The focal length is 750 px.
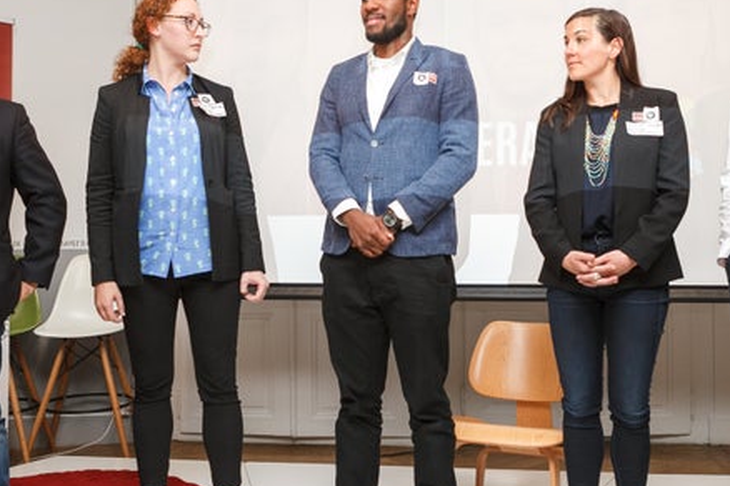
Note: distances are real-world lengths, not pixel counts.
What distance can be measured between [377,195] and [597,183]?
23.3 inches

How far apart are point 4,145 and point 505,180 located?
6.13 ft

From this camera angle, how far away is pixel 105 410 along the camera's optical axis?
3.90 metres

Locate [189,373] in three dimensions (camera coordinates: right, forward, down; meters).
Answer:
(-0.90, 3.89, 0.67)

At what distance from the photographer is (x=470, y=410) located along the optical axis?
12.1 feet

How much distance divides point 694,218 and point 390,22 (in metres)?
1.65

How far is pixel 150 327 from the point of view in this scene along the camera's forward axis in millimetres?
2100

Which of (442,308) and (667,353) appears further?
(667,353)

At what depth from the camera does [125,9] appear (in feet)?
13.4

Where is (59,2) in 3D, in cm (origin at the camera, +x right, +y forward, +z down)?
(-161, 403, -127)

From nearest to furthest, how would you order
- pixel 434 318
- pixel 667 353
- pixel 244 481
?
pixel 434 318, pixel 244 481, pixel 667 353

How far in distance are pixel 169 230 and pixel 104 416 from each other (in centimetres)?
220

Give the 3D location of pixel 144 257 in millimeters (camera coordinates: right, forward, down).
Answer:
(-605, 2092, 39)

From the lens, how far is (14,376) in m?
3.87

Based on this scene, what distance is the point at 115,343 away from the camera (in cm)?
402

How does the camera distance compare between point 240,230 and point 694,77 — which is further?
point 694,77

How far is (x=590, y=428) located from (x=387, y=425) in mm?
1842

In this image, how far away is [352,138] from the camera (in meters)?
2.13

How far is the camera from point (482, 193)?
123 inches

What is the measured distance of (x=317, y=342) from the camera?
380 centimetres

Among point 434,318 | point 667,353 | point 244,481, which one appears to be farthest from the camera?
point 667,353

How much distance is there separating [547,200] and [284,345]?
207 centimetres

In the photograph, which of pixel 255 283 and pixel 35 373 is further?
pixel 35 373
